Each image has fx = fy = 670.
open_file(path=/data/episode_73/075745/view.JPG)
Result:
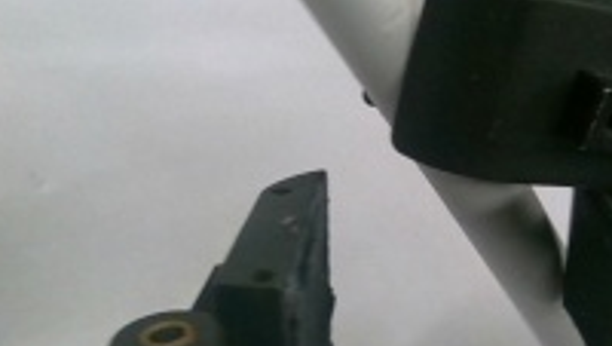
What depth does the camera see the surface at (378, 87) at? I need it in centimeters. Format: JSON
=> {"estimate_cm": 8.6}
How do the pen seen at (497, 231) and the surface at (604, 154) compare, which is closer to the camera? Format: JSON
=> {"estimate": "surface at (604, 154)"}
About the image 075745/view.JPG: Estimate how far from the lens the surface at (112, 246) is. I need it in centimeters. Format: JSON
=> {"estimate_cm": 17.5}
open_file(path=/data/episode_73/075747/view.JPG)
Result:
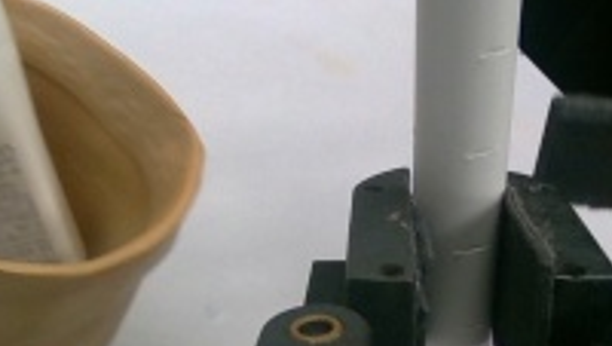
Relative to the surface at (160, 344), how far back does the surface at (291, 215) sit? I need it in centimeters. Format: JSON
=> {"estimate_cm": 6.8}
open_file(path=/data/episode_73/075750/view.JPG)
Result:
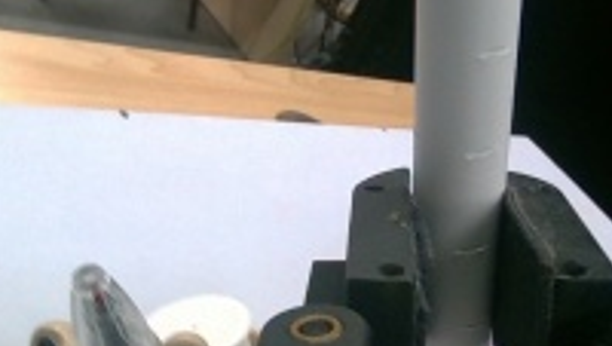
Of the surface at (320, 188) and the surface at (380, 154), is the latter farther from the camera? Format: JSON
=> {"estimate": true}
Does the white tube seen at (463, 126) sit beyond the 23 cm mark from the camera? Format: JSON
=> {"estimate": false}
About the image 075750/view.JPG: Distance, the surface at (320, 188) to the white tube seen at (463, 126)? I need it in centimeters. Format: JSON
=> {"estimate_cm": 30.6}
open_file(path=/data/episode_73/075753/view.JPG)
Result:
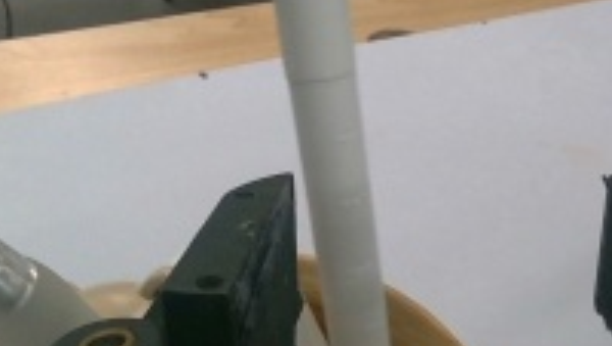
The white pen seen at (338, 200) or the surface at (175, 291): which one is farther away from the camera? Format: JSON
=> {"estimate": "white pen seen at (338, 200)"}
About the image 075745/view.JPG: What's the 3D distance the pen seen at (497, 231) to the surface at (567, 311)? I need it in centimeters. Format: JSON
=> {"estimate_cm": 1.7}
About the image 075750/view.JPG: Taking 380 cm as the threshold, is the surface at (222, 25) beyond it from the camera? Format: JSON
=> {"estimate": false}
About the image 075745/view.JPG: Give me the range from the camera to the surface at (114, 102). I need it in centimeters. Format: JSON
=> {"estimate_cm": 20.8}
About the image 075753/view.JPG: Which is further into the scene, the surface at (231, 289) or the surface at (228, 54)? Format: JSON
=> {"estimate": "surface at (228, 54)"}
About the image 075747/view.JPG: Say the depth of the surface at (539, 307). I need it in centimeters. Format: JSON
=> {"estimate_cm": 7.6}
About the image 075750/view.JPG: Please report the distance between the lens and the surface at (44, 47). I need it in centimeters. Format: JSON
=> {"estimate_cm": 42.7}
